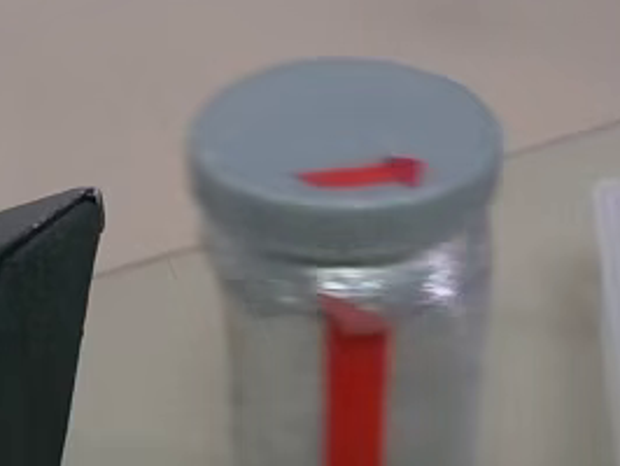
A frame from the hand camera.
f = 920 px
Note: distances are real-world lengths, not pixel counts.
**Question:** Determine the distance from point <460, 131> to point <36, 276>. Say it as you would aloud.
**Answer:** Three inches

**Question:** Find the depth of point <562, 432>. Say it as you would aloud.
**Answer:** Nine inches

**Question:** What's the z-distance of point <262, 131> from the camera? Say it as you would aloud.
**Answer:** Six inches

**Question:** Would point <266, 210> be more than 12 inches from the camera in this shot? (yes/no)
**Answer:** No

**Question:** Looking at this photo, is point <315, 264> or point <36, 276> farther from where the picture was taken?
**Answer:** Point <315, 264>

